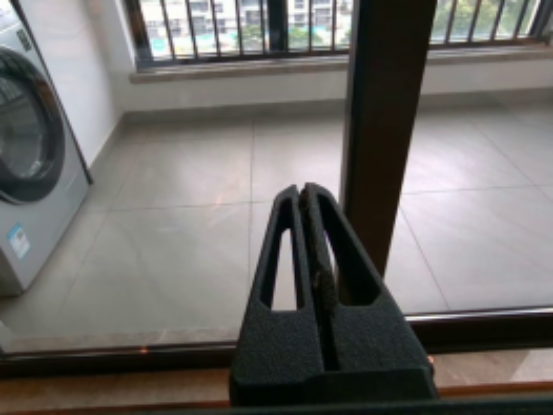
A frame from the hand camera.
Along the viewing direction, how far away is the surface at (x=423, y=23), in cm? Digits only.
44

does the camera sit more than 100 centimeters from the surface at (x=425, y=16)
nope

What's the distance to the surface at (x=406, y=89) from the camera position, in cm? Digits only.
48

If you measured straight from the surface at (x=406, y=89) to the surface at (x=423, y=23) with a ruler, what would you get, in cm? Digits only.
8

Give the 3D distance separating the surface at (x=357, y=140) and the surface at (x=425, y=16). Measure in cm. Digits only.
17

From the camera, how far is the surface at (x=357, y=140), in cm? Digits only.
52

